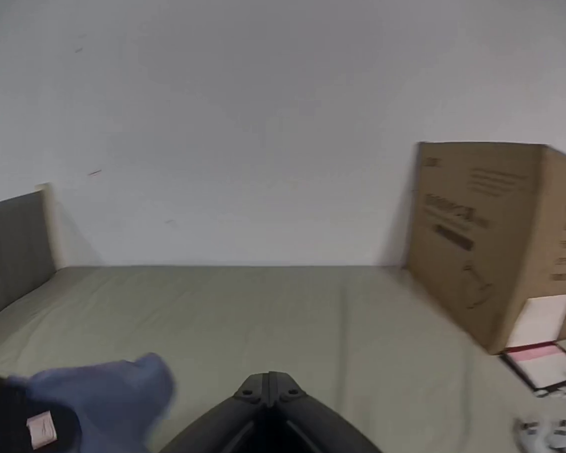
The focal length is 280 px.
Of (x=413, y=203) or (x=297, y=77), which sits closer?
(x=297, y=77)

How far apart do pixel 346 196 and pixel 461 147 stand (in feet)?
1.474

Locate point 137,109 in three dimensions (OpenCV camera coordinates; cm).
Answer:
(-53.2, -45.3, 91.6)

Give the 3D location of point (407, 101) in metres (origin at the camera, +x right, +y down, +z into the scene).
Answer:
(0.470, -0.481, 0.958)

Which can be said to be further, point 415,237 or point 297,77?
point 415,237

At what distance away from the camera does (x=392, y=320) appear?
2.280 feet

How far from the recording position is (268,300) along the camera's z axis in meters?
0.795

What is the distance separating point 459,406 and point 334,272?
659 millimetres

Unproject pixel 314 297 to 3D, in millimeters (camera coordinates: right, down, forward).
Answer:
(95, 210, 817)

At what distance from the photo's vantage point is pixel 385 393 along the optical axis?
17.32 inches

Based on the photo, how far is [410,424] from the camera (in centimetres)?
36.3

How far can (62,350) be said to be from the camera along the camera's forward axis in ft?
1.595

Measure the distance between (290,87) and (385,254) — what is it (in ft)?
2.413

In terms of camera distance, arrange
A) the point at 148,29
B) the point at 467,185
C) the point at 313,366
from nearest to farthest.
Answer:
1. the point at 313,366
2. the point at 467,185
3. the point at 148,29

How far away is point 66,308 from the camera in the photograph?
67.0cm

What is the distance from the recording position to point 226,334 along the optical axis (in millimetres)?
620

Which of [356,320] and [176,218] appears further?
[176,218]

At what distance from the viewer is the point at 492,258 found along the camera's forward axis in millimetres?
582

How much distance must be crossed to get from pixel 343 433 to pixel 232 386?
47.0 centimetres

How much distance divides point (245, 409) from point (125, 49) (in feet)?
4.032

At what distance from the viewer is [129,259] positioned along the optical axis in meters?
1.048

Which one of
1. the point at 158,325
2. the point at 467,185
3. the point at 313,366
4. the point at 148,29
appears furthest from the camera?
the point at 148,29

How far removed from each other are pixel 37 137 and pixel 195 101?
0.749 m
